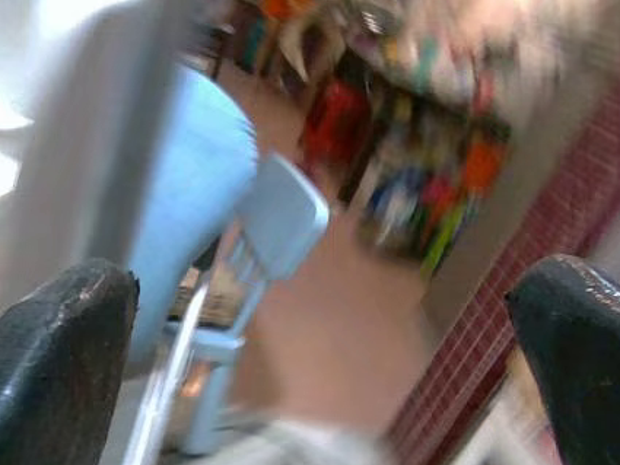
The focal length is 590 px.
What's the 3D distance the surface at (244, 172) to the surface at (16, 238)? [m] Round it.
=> approx 0.48 m
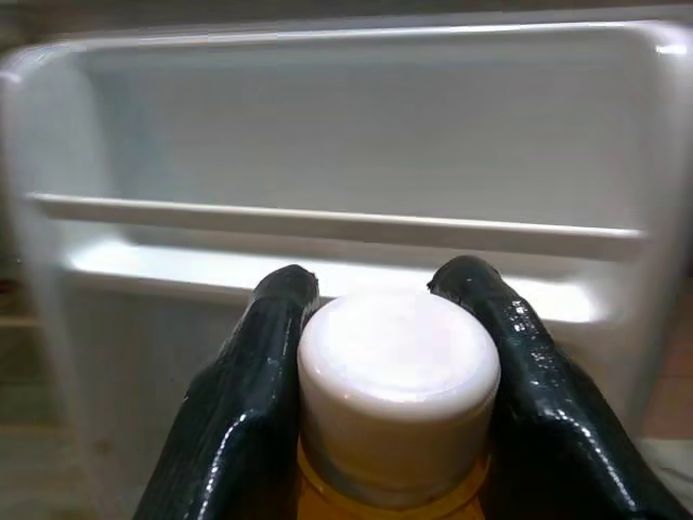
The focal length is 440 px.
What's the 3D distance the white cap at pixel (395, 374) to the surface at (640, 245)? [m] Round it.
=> approx 0.18 m
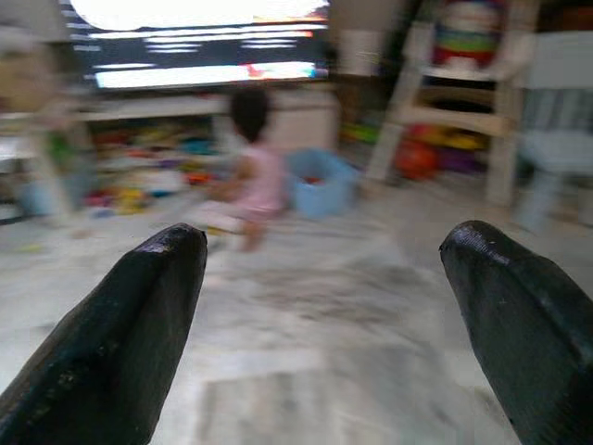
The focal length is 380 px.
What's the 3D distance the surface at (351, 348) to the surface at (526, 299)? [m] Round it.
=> approx 1.01 m
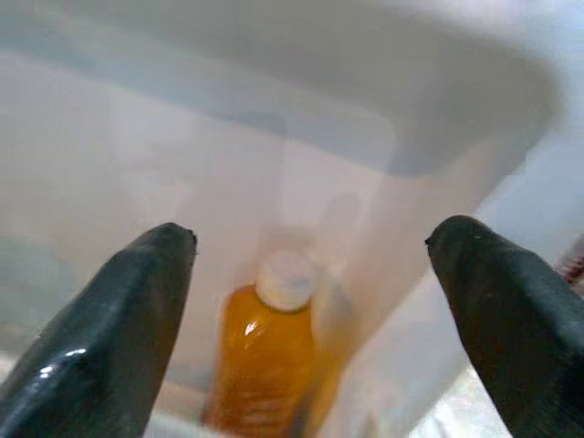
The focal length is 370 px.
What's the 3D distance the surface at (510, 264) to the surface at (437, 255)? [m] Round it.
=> approx 0.03 m
